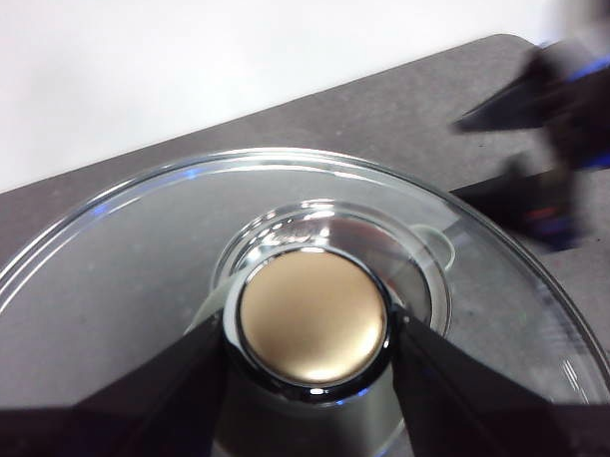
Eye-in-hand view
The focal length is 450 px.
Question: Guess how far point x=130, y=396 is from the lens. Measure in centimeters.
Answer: The depth is 8.3cm.

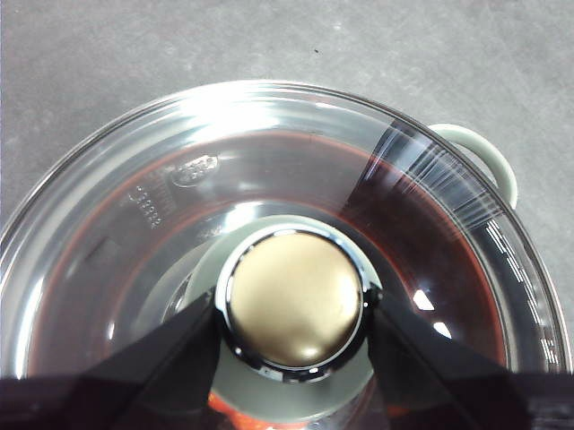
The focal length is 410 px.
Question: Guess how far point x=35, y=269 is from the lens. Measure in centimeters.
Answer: The depth is 17.9cm.

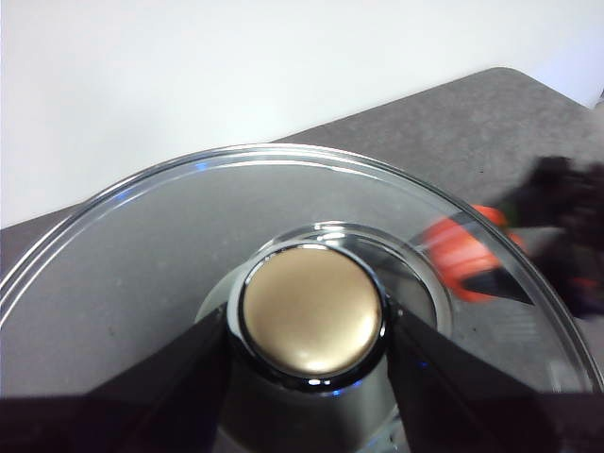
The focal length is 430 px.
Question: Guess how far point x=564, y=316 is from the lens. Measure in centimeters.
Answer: The depth is 17.4cm.

